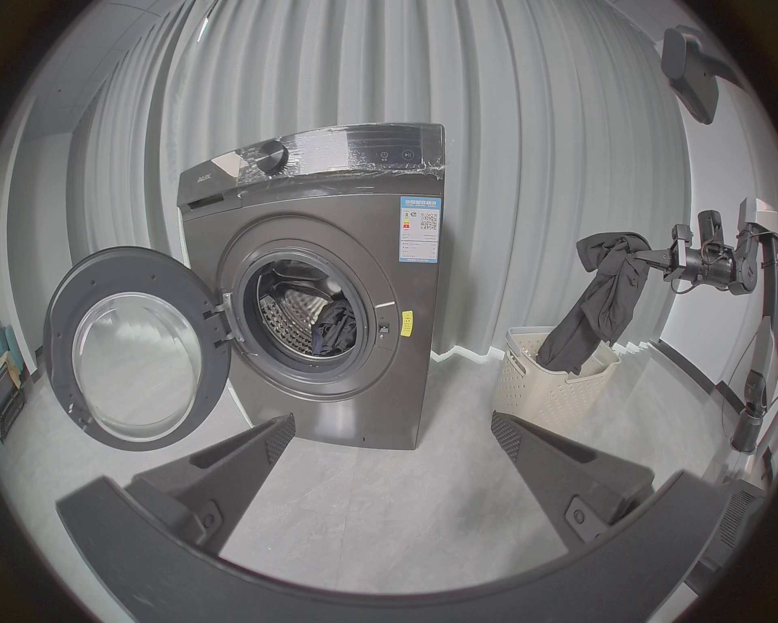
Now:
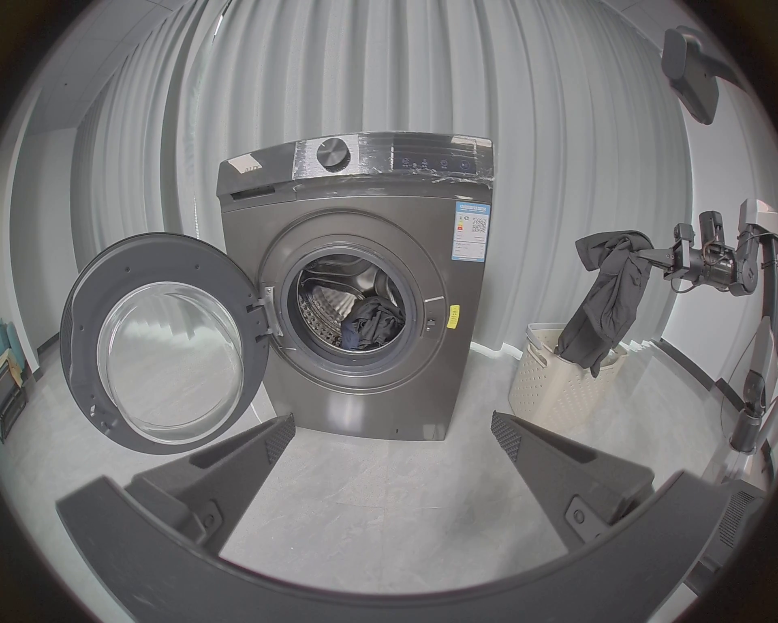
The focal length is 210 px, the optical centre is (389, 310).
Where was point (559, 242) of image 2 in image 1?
[547, 243]
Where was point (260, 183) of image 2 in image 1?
[211, 192]
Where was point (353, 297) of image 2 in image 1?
[322, 300]
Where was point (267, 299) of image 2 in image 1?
[226, 306]
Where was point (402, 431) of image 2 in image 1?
[369, 439]
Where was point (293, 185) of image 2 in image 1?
[238, 192]
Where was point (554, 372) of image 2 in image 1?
[534, 381]
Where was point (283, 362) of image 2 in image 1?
[246, 367]
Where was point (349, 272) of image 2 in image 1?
[316, 276]
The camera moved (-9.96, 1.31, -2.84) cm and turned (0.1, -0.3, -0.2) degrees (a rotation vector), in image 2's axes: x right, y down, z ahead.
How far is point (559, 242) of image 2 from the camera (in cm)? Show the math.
Match in image 1: (547, 243)
Lens distortion: too large to triangulate
Depth ≈ 86.0 cm
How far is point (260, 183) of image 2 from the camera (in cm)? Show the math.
Match in image 1: (211, 192)
Lens distortion: too large to triangulate
Depth ≈ 34.1 cm
